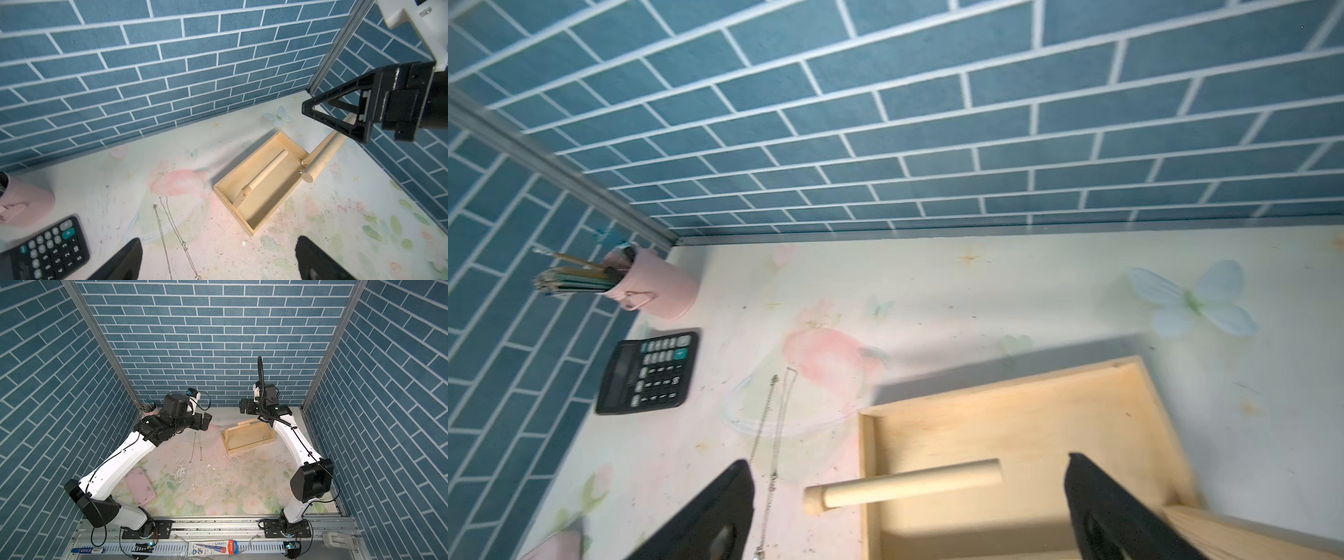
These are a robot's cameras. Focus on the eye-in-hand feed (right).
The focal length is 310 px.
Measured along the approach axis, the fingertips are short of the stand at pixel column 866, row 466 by 17.6 cm.
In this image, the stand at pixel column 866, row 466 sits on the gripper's left.
